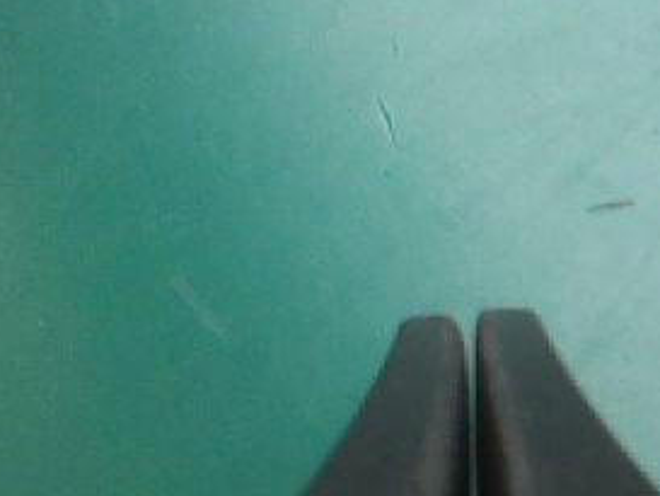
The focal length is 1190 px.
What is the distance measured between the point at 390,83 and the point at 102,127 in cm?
6.4

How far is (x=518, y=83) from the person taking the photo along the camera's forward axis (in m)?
0.249

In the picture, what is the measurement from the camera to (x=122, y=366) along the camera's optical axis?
0.832 feet

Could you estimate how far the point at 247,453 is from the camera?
9.64 inches

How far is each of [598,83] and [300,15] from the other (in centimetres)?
6.7

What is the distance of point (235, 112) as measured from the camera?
0.856ft

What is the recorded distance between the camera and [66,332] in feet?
0.844

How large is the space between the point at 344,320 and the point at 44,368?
0.062m

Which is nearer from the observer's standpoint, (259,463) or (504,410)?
(504,410)

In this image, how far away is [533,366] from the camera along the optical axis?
104mm

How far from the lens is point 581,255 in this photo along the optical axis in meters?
0.239

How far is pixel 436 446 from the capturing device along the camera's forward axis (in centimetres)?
9.3

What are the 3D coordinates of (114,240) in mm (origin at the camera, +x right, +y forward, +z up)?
(-45, 260, 2)

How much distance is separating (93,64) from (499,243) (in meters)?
0.099

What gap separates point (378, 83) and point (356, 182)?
2.2 cm

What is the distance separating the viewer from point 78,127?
0.267 meters

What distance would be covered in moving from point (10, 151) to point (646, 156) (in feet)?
0.449

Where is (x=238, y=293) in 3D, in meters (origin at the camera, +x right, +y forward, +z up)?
(-0.019, 0.252, -0.009)

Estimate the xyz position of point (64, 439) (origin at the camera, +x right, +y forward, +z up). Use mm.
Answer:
(-52, 253, -37)
